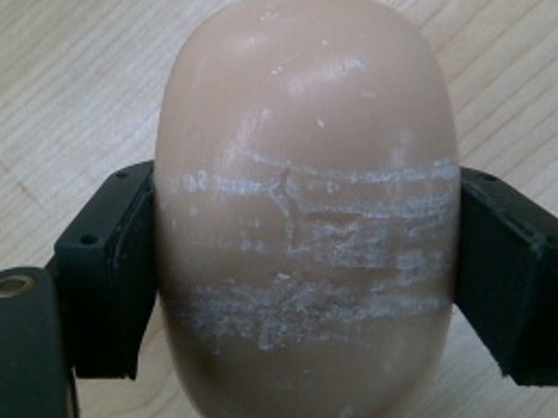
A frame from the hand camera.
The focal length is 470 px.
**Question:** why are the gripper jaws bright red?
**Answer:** They aren't red, the jaws are black.

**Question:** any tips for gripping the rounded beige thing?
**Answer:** Close the jaws gently on both sides, since its smooth curved surface could slip and its middle is already scuffed.

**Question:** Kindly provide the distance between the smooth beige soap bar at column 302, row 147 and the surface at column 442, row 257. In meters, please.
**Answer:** 0.030 m

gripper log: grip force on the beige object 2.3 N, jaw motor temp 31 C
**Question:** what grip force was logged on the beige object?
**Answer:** The logged grip force was 2.3 N.

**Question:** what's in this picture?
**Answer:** A smooth, rounded beige object with whitish scuffs across its middle sits between two black gripper jaws, over a light wood-grain surface.

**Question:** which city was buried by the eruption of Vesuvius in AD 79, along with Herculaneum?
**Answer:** Pompeii

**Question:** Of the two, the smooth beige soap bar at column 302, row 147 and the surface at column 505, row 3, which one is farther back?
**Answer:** the surface at column 505, row 3

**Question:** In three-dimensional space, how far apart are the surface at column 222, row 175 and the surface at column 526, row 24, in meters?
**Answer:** 0.108 m

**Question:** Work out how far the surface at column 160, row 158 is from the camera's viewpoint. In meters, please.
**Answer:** 0.078 m

